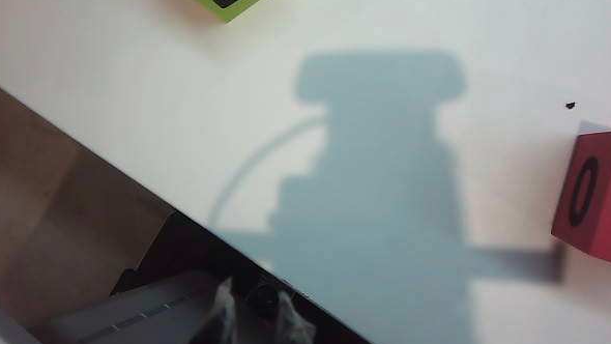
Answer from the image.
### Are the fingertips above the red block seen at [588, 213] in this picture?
no

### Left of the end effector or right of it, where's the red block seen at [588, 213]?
right

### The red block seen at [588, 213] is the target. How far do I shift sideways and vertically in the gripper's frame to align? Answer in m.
0.125 to the right and 0.049 down

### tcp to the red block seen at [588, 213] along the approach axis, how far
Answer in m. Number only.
0.085

